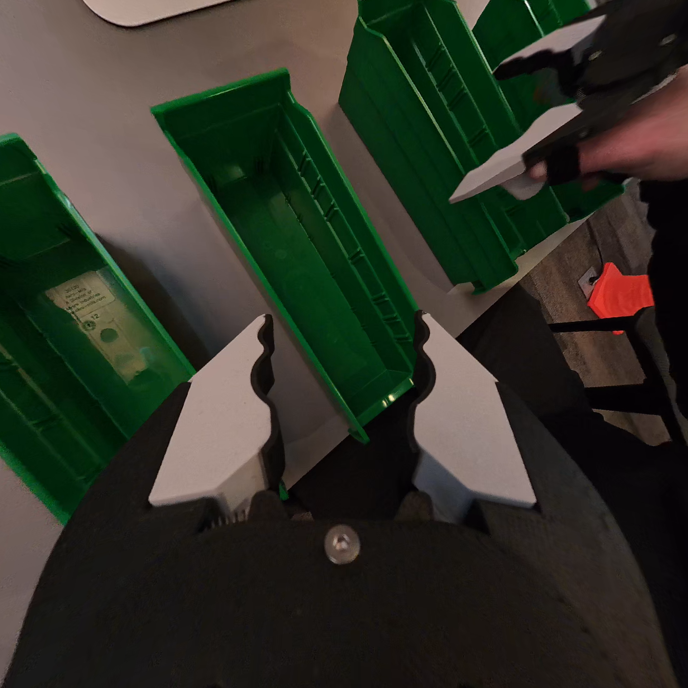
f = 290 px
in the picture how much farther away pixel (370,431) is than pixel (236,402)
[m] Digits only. 0.279
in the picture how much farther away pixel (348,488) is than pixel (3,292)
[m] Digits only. 0.121
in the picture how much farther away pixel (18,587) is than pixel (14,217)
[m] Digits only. 0.031
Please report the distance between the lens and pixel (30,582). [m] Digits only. 0.237
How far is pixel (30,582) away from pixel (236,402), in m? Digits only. 0.328
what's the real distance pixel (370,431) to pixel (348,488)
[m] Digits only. 0.072
